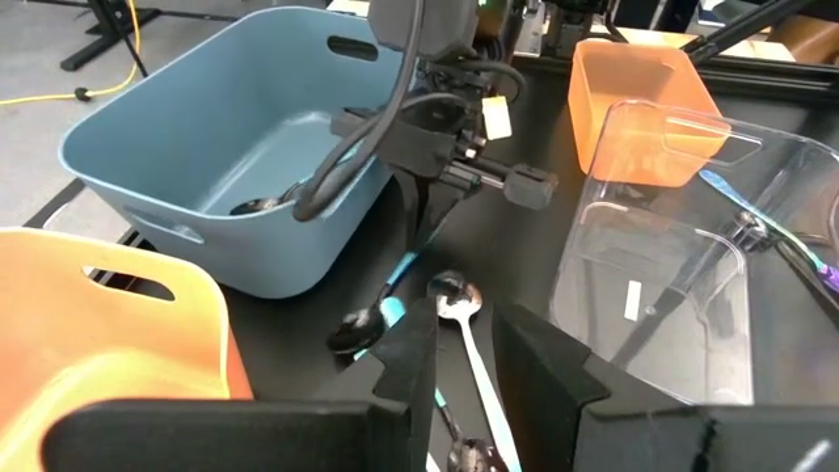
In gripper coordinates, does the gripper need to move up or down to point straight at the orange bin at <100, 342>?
down
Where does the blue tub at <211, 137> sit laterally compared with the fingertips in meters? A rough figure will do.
left by 0.22 meters
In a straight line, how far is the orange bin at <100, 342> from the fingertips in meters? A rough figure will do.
0.30 meters
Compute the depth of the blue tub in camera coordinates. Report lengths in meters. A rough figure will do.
0.42 meters
